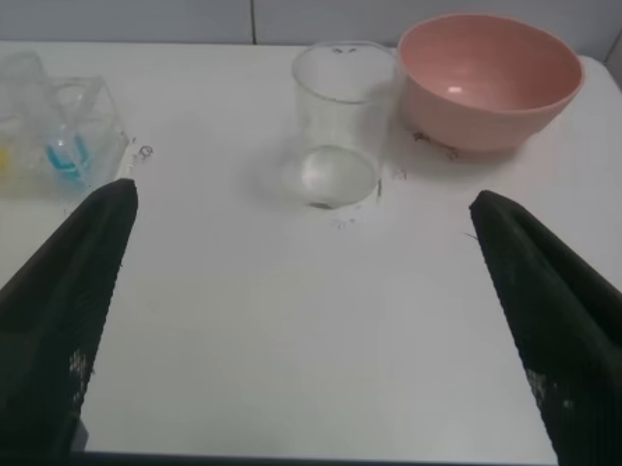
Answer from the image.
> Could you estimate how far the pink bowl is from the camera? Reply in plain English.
The pink bowl lies at roughly 42.9 cm from the camera.
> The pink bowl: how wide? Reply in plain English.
The pink bowl has a width of 13.8 cm.
